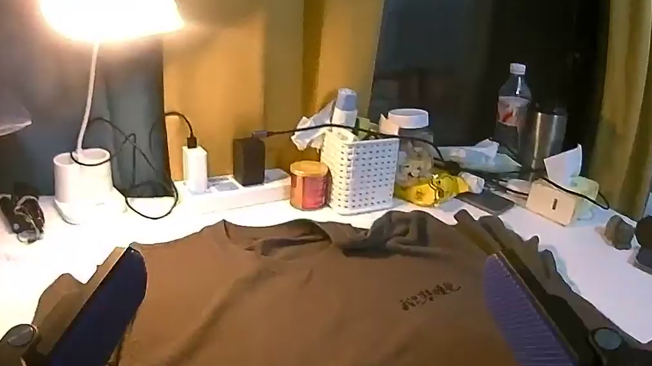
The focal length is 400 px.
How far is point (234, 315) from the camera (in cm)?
34.7
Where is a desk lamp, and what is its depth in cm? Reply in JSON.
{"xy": [95, 8], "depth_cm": 36.6}
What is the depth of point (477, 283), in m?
0.409
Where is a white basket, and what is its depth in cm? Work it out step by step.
Pixel: (360, 167)
Edge pixels: (330, 171), (394, 178)
Apparent span = sqrt((394 - 330)**2 + (178 - 171)**2) = 64 px
True span ~ 9.9 cm
Distance = focal length * true span / apparent span = 400 * 9.9 / 64 = 61.9 cm
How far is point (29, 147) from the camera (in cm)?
47.4
